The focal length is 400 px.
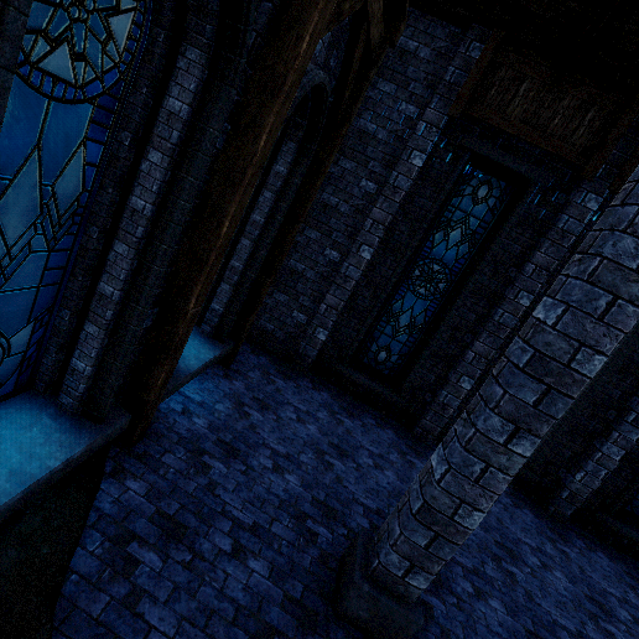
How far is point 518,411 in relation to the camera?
11.0 feet

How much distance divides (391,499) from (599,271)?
4.52 m

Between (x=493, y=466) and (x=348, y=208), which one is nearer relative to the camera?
(x=493, y=466)

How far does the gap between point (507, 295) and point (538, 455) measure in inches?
135

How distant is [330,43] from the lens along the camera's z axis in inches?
195

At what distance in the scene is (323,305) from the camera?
8338 mm

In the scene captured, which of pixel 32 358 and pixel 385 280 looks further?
pixel 385 280

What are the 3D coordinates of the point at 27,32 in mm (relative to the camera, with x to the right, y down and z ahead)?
(-1566, -1539, 1976)

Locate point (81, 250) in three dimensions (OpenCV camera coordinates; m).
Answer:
(-2.01, -0.58, 3.18)

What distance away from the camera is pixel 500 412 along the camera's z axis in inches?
133

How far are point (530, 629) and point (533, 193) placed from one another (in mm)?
6665

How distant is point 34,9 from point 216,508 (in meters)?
4.45

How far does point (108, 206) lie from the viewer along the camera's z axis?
3089 millimetres

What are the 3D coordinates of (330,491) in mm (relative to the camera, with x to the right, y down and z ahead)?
(128, 2397, 5638)

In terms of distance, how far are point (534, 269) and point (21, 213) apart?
25.5 ft

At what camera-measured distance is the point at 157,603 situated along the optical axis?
10.6 feet

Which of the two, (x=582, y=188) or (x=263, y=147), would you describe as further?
(x=582, y=188)

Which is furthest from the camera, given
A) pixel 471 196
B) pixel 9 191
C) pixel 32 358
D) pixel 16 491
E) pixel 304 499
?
pixel 471 196

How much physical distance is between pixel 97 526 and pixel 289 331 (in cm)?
557

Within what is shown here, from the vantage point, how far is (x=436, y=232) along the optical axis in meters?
8.18

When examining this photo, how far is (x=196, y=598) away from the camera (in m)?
3.42

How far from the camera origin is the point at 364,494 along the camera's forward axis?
5.97 m

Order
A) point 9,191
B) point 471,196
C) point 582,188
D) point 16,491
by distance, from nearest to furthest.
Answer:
1. point 9,191
2. point 16,491
3. point 582,188
4. point 471,196
